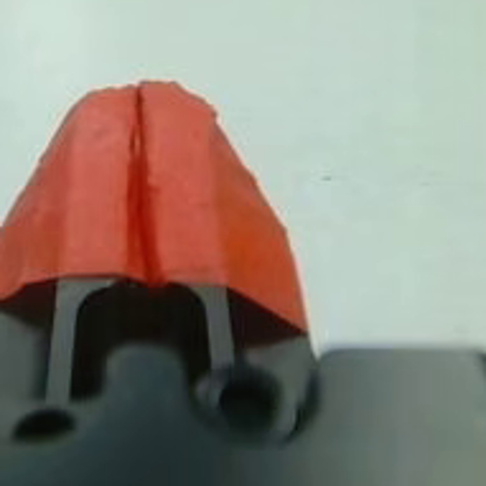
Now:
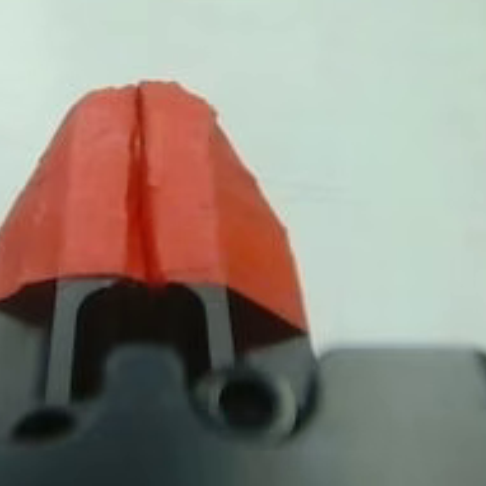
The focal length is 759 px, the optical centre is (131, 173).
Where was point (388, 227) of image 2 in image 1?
out of view
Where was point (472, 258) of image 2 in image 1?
out of view
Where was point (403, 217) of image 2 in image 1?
out of view
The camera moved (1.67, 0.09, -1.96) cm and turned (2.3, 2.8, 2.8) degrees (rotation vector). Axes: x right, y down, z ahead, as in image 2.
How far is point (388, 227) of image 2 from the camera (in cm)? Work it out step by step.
Match in image 1: out of view, so can't triangulate
Depth ≈ 31.7 cm
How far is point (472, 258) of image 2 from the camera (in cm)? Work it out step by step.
Match in image 1: out of view, so can't triangulate
Depth ≈ 29.8 cm
